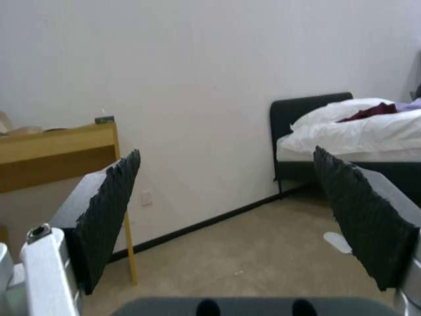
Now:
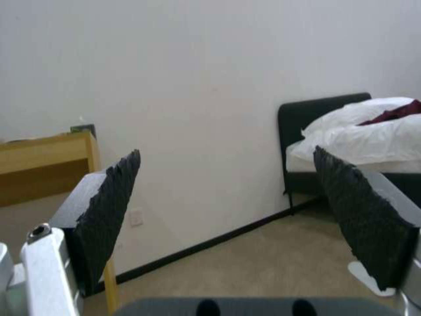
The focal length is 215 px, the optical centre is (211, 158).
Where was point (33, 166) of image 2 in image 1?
[69, 151]
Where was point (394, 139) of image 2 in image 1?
[362, 134]
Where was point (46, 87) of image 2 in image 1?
[70, 83]
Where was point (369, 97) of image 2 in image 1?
[350, 97]
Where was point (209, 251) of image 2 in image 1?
[209, 228]
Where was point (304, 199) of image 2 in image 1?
[292, 186]
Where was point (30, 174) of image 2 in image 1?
[59, 159]
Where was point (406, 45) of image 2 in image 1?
[384, 50]
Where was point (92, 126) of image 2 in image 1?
[113, 118]
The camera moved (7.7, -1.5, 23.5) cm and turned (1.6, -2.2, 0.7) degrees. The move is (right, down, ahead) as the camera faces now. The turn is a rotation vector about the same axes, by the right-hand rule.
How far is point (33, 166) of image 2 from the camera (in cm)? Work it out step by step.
In image 1: (69, 151)
Lens distortion: small
Without the rotation = (69, 151) rotated by (-1.6, 2.2, -0.7) degrees = (81, 159)
Disparity in x = 81 - 33 = 48 px
Pixels from centre = 81 - 211 = -130 px
Depth = (focal length × move right - pixels from centre × move ahead) / disparity = (215 × 7.7 - (-130) × 23.5) / 48 = (1655.5 - (-3055)) / 48 = 4710.5 / 48 = 98.1 cm
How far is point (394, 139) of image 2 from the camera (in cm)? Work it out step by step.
In image 1: (362, 134)
Lens distortion: small, but non-square pixels can throw off triangulation
Estimated depth ≈ 111.9 cm
